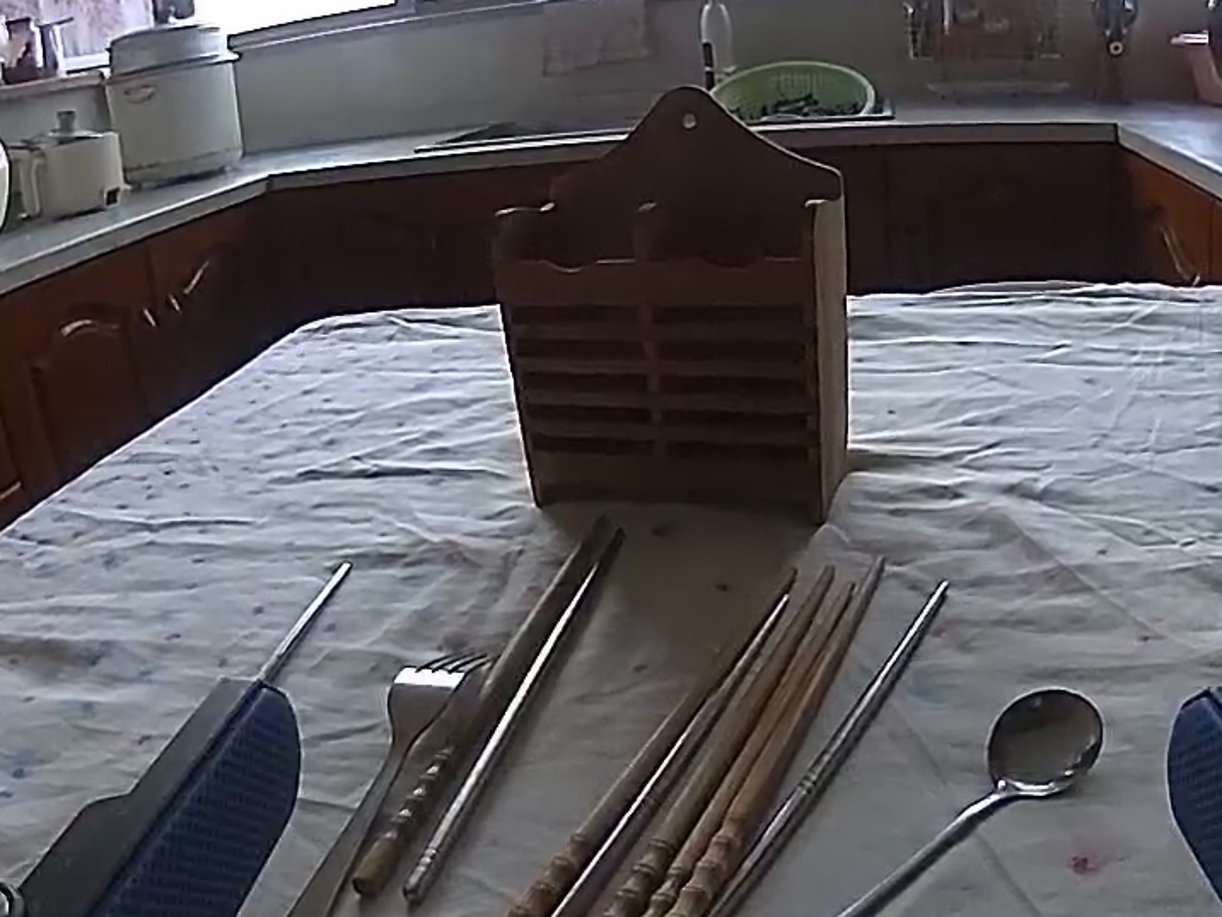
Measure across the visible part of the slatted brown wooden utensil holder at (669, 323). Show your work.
Actual size ≈ 19.3 cm
Edges: (670, 89), (670, 502)
Size in pixels = 502 − 89 = 413 px
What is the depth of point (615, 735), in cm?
32.3
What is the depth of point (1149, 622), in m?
0.354
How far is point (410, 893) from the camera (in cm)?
25.2
